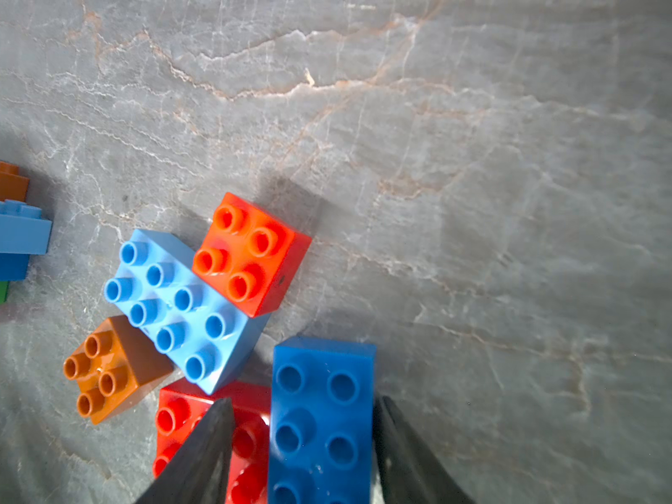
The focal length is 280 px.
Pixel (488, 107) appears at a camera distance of 0.10 m.
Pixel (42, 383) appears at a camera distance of 0.14 m.
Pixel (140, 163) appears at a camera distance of 0.13 m.
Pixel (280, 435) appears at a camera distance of 0.08 m.
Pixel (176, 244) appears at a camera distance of 0.12 m.
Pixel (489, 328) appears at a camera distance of 0.10 m.
